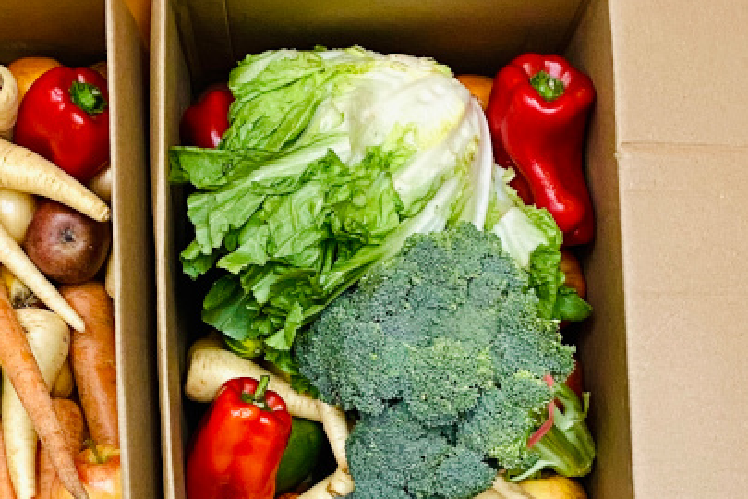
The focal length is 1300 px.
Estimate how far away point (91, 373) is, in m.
1.371
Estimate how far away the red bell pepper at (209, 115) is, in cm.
138.7
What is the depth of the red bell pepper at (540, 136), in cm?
136.5
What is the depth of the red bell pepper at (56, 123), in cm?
135.5
